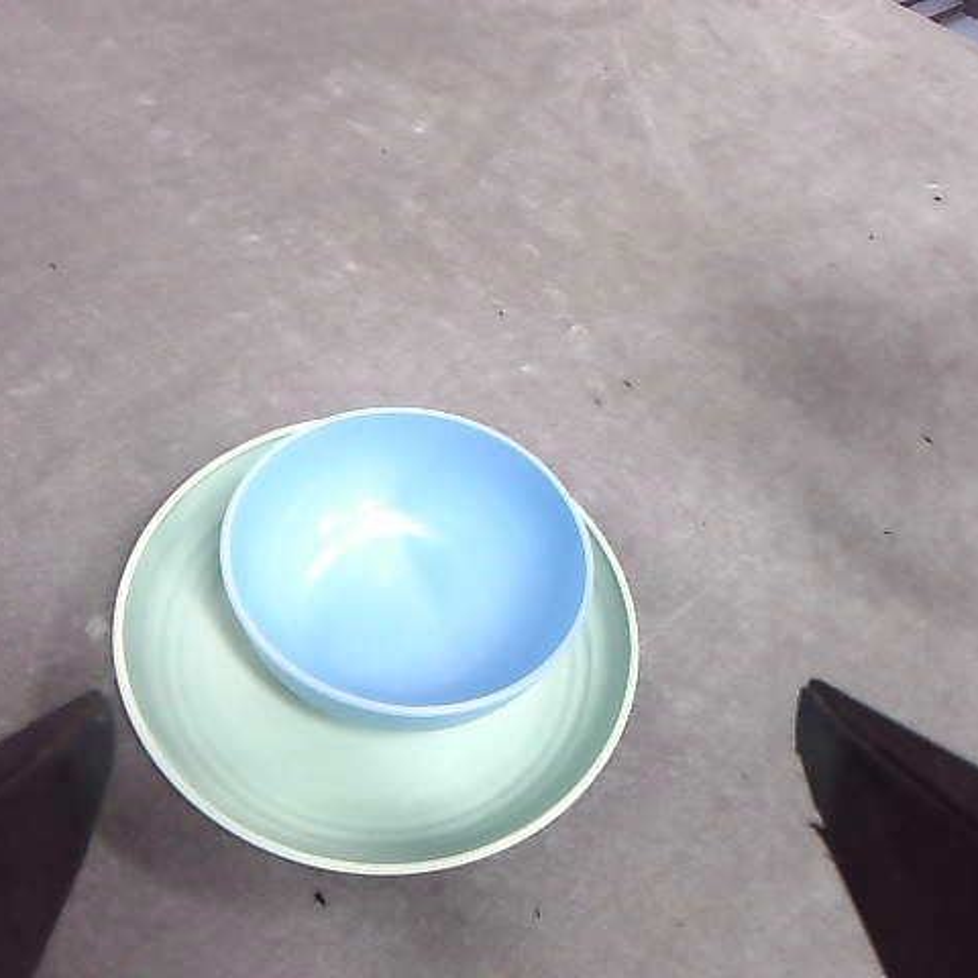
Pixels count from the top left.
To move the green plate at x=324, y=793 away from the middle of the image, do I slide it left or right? left
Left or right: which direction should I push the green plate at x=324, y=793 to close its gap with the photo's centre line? right
